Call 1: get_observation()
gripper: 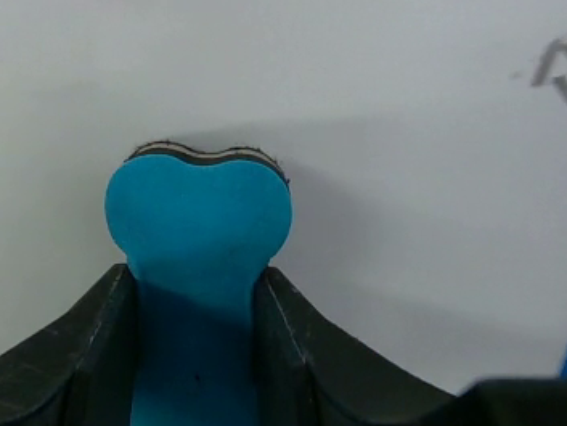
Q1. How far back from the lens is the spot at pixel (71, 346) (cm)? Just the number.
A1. 9.1

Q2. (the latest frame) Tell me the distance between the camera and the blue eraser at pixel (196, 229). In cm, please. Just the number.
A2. 12.6

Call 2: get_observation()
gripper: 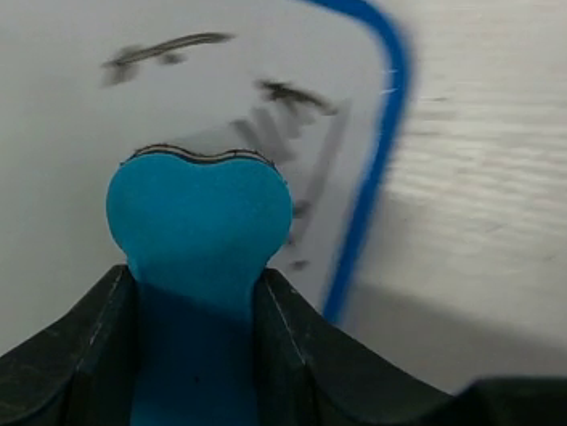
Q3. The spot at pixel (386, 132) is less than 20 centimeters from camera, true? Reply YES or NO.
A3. YES

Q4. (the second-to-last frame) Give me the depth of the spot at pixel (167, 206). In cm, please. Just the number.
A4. 12.5

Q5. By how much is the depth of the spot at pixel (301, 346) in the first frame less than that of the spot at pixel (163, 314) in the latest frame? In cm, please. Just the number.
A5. 3.5

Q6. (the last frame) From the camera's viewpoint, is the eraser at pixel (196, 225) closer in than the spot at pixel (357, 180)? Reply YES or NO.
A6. YES

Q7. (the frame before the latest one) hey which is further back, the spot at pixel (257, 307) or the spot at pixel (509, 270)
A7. spot at pixel (509, 270)

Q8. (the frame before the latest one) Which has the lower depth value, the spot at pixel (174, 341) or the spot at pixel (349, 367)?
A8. spot at pixel (349, 367)

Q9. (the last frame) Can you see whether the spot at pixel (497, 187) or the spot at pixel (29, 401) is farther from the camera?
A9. spot at pixel (497, 187)

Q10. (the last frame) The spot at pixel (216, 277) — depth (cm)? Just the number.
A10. 12.9

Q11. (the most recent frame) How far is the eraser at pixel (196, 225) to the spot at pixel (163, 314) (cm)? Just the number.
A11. 2.0

